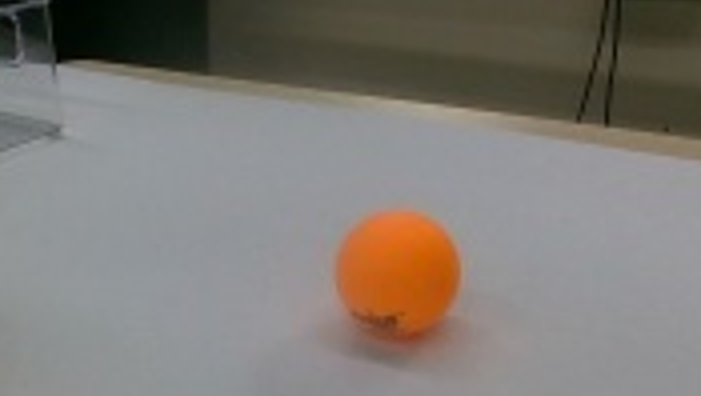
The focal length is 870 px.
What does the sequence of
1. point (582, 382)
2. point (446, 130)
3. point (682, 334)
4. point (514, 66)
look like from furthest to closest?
point (514, 66) > point (446, 130) > point (682, 334) > point (582, 382)

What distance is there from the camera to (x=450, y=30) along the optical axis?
1.708 m

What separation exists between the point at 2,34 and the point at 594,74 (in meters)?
1.315

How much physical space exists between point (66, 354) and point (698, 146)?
0.394 metres

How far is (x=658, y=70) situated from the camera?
156.7 centimetres

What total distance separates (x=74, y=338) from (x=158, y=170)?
0.167 metres

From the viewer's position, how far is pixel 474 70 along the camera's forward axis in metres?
1.710

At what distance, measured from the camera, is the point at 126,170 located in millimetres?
437

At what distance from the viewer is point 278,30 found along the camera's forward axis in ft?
6.205

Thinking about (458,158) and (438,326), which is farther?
(458,158)

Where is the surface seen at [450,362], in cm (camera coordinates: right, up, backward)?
(3.0, -5.1, -27.2)

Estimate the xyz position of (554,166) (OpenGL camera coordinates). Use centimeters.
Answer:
(9.6, 1.4, -44.0)

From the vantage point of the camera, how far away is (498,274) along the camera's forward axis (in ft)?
1.083

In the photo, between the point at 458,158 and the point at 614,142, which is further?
the point at 614,142

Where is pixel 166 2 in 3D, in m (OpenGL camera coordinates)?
(-0.271, 0.284, -1.285)

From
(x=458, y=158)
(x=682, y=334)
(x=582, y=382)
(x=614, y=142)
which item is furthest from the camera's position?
(x=614, y=142)

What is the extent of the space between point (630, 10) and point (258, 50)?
0.758 meters

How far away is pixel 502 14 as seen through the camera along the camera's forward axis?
5.418ft

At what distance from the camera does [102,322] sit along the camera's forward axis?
0.292 meters

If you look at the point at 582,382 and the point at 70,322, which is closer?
the point at 582,382

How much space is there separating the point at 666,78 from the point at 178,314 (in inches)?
55.57

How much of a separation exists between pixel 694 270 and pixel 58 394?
0.231 metres

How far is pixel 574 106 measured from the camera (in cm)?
164.3
